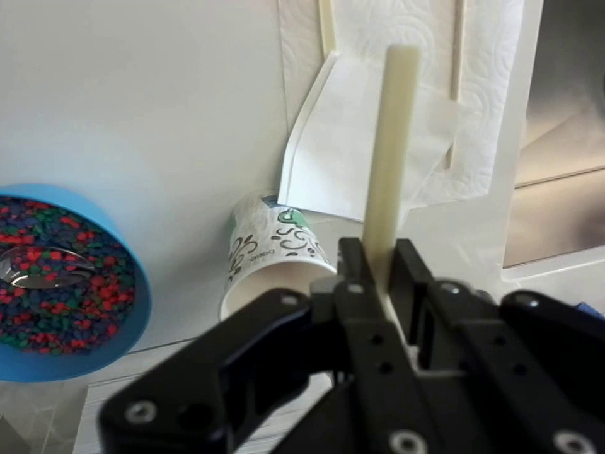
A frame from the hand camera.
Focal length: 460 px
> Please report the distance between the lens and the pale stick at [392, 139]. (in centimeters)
14.4 cm.
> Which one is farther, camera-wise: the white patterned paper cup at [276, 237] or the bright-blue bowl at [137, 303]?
The bright-blue bowl, by depth.
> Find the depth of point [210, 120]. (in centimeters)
Point [210, 120] sits about 34.3 cm away.
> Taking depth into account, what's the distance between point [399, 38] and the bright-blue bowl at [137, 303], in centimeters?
Approximately 28.5 cm.
